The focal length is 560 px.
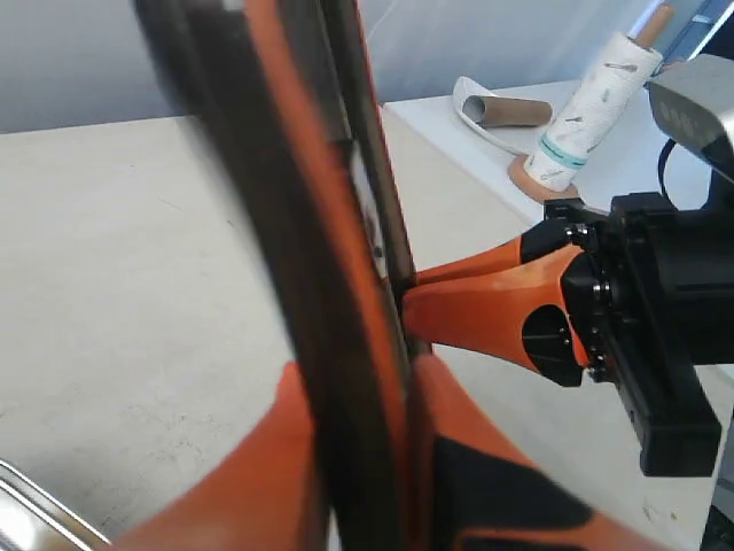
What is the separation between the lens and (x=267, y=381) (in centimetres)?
45.9

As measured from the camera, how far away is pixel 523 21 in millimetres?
1145

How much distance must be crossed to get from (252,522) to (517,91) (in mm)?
1266

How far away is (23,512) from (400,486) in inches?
11.48

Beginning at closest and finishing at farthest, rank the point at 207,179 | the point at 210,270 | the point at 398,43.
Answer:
the point at 210,270 → the point at 207,179 → the point at 398,43

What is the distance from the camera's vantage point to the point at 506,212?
824 millimetres

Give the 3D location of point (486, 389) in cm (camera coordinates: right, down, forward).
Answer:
(11.9, 13.6, 55.3)

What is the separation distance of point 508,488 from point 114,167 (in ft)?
1.919

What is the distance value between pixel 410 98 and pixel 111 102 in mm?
563

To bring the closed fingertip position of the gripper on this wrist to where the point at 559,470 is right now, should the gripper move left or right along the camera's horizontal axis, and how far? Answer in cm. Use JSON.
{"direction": "right", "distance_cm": 17.3}

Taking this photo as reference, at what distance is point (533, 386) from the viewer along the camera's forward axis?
0.587 meters

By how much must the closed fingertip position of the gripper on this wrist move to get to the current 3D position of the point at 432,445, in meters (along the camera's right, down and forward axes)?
(0.008, -0.003, -0.037)

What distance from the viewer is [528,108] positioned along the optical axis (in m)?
1.068

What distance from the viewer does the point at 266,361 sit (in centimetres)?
47.3

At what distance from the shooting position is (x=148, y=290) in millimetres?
477

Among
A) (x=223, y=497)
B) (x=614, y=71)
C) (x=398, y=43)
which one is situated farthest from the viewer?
(x=398, y=43)

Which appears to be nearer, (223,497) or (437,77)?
(223,497)

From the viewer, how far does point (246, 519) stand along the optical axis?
0.209 feet

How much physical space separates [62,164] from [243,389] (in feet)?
0.954

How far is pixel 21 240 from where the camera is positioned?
0.461 m

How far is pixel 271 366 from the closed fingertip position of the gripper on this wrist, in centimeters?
36.6

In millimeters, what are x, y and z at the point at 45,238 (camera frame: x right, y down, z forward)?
(-266, -10, 473)

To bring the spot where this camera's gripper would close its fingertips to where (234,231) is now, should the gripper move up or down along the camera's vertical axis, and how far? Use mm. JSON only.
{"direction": "up", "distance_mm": 51}

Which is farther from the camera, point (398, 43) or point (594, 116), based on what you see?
point (398, 43)

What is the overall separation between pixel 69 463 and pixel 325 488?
1.103ft

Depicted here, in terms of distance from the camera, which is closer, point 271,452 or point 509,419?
point 271,452

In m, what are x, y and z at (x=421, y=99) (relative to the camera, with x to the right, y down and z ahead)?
(0.100, -0.269, 1.009)
